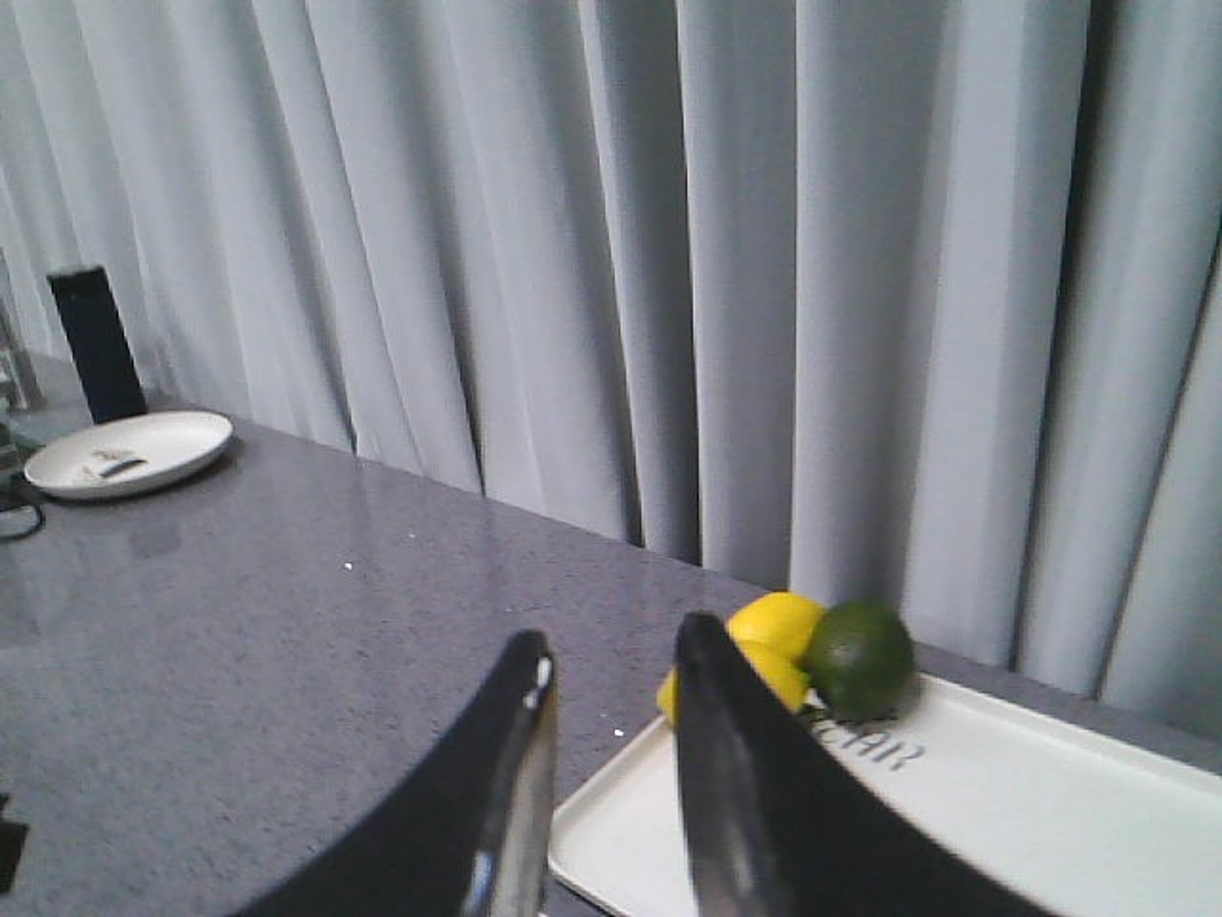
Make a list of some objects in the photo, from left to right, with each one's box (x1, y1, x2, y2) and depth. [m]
- grey curtain: [0, 0, 1222, 736], 0.637 m
- white plate: [25, 411, 233, 501], 1.117 m
- white tray: [550, 676, 1222, 917], 0.505 m
- yellow lemon: [727, 592, 825, 663], 0.609 m

